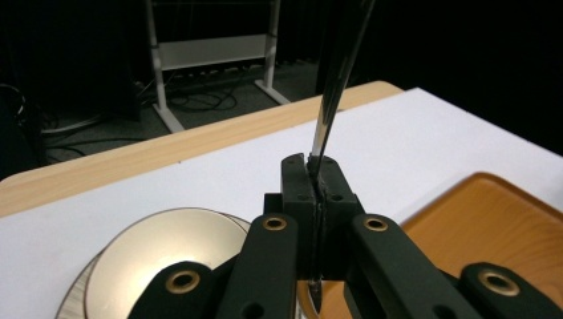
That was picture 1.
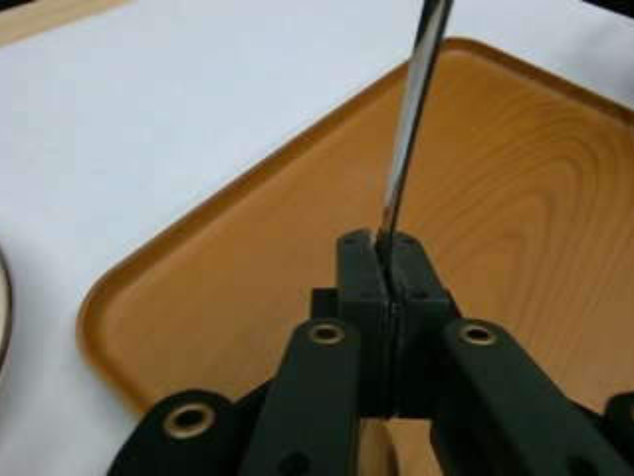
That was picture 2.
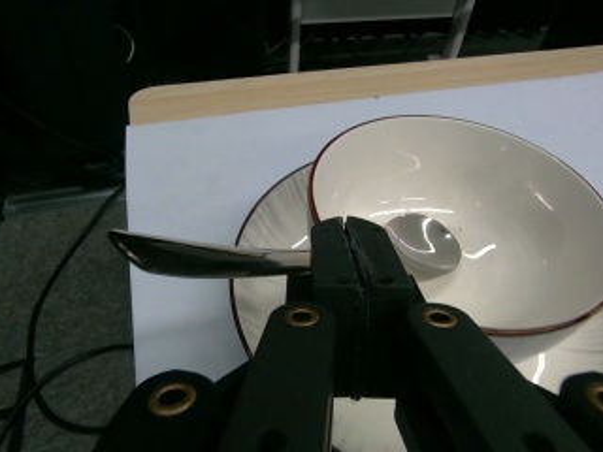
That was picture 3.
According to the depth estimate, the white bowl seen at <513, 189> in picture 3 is 18.5 centimeters from the camera.
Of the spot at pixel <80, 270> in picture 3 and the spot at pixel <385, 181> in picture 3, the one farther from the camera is the spot at pixel <80, 270> in picture 3.
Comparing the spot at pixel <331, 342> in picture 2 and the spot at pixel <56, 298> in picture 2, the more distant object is the spot at pixel <56, 298> in picture 2.
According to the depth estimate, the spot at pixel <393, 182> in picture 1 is 42.1 centimeters from the camera.
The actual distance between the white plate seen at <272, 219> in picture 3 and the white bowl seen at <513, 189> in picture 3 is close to 11.4 centimeters.
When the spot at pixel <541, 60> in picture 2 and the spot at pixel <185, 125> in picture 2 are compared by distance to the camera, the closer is the spot at pixel <185, 125> in picture 2.
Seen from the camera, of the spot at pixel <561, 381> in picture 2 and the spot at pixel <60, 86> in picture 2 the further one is the spot at pixel <60, 86> in picture 2.
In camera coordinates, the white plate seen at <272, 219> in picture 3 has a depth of 20.5 centimeters.
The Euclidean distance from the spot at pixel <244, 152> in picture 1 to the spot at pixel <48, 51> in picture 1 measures 126.9 centimeters.
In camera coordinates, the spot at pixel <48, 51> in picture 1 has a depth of 119.0 centimeters.
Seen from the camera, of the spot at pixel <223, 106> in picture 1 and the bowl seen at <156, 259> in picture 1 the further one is the spot at pixel <223, 106> in picture 1.
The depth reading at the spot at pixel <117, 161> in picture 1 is 40.9 centimeters.
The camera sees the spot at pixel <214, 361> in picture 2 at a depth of 19.8 centimeters.
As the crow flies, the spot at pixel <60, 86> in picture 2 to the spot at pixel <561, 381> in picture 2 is 37.2 centimeters.
